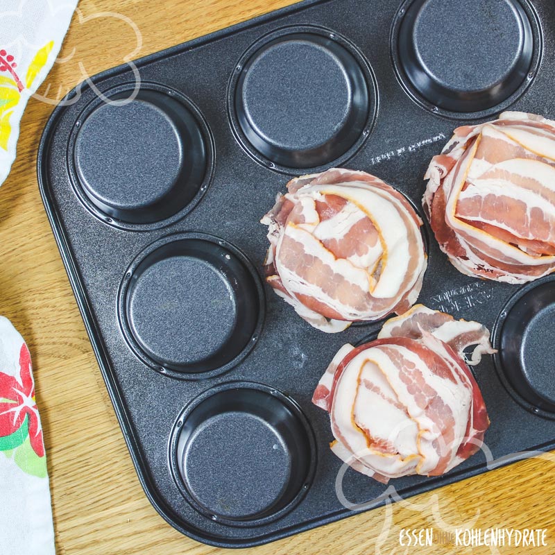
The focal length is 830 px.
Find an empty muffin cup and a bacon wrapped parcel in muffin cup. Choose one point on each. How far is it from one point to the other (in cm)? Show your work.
Empty muffin cup: at (191, 305), depth ≈ 40.3 cm
Bacon wrapped parcel in muffin cup: at (408, 397), depth ≈ 38.8 cm
Offset across the image ≈ 11.2 cm
Depth offset = 40.3 - 38.8 = 1.5 cm
Straight-line distance = sqrt(offset across the image^2 + depth offset^2) = sqrt(11.2^2 + 1.5^2) = 11.3 cm
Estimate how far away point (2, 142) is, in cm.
42.7
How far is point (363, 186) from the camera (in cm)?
39.9
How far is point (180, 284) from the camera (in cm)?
40.2
